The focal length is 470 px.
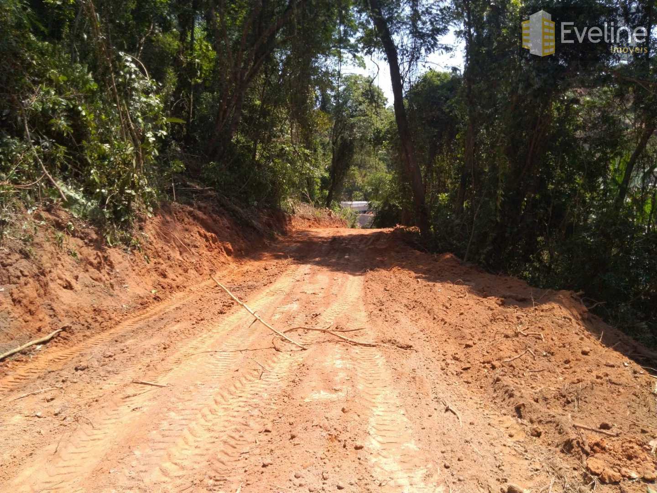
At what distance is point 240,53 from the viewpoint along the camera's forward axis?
12719 millimetres

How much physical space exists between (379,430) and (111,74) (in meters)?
7.35

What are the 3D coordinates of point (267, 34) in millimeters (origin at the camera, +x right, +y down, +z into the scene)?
(-1632, -5650, 12617)

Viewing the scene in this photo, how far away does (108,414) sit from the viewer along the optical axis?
4004mm

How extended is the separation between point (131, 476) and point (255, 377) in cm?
158

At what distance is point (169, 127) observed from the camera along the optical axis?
41.7 feet

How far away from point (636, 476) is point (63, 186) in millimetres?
7608

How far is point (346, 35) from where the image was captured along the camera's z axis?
1373 cm

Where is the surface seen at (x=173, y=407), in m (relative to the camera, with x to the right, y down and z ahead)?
(-1.32, 1.37, 4.04)

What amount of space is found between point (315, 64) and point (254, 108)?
2.35 m

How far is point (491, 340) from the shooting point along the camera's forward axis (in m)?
5.57

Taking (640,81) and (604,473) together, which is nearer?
(604,473)

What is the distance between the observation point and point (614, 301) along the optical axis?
8422 millimetres

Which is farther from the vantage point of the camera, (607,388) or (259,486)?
(607,388)

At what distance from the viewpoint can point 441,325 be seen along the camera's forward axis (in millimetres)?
6270

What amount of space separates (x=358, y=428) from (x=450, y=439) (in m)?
0.70

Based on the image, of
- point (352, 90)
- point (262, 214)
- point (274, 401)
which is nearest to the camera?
point (274, 401)

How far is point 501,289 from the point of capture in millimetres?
7539

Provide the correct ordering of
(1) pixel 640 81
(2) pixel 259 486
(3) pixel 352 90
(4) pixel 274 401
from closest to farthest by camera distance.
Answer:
(2) pixel 259 486
(4) pixel 274 401
(1) pixel 640 81
(3) pixel 352 90

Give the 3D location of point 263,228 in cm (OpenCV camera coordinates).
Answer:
(-189, -52, 1368)

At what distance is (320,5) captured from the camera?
42.7ft

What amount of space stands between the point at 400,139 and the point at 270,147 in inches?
171

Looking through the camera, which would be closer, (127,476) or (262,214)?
(127,476)
